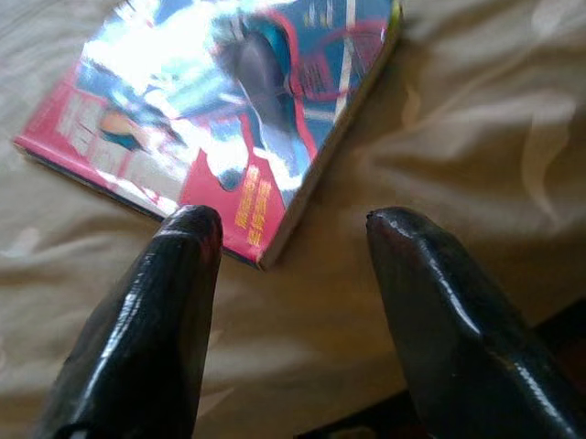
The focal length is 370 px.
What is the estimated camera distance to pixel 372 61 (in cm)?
15.6

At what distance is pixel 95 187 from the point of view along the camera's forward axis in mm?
190

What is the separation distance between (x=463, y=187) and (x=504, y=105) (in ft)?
0.12

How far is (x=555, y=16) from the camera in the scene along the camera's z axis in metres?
0.15

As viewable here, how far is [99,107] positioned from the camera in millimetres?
215

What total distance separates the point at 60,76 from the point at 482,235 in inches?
11.73

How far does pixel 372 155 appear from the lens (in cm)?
15.3

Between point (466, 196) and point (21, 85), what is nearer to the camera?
point (466, 196)

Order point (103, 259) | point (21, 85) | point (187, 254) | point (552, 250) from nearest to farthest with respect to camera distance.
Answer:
point (187, 254), point (552, 250), point (103, 259), point (21, 85)

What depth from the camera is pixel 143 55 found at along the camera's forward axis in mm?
222

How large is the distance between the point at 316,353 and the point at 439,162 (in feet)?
0.30

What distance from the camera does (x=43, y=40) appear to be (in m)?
0.31

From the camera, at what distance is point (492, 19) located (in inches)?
6.34

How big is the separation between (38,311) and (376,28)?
20.7cm

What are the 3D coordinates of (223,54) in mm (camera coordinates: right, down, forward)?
(-35, -88, 193)

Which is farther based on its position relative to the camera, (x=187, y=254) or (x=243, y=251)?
(x=243, y=251)

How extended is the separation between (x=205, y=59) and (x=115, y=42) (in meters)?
0.09

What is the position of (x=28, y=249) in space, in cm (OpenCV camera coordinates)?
(-13.9, 1.5, 19.4)

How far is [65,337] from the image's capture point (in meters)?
0.17

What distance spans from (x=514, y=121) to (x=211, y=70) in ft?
0.47

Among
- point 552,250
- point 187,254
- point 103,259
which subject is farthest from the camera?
point 103,259

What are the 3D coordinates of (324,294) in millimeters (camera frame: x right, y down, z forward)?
(14, 30, 146)

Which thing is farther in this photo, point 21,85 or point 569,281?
point 21,85
